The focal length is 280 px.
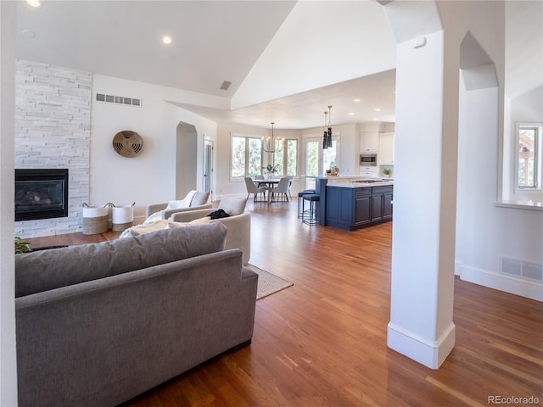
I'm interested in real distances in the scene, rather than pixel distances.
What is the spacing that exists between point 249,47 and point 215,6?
1245 mm

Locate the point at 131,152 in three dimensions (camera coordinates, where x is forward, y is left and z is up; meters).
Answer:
(5.70, 2.84, 1.04)

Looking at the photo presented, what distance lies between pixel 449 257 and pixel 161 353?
1861 millimetres

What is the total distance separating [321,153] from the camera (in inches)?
431

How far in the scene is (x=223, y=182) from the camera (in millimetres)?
10148

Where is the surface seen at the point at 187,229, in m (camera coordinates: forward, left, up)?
(1.75, 0.52, -0.16)

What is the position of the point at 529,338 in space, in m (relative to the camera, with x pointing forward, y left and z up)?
(2.08, -1.90, -1.00)

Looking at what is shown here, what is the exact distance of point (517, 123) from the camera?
290 inches

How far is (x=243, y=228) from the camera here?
345cm

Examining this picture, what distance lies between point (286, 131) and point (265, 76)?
5403 millimetres

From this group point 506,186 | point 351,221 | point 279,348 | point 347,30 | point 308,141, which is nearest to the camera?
point 279,348

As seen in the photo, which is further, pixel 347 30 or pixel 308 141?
pixel 308 141

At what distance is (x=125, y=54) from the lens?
5047 mm

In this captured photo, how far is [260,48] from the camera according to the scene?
591cm

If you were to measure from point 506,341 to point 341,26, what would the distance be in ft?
15.5

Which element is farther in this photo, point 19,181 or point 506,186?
point 506,186

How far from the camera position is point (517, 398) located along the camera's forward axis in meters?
1.54

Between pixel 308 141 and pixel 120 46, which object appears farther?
pixel 308 141

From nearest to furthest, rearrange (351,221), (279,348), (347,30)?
(279,348) < (347,30) < (351,221)

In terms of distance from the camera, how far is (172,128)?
261 inches

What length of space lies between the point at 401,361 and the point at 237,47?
580 cm

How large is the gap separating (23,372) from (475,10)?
3.52 metres

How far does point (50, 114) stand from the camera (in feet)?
16.0
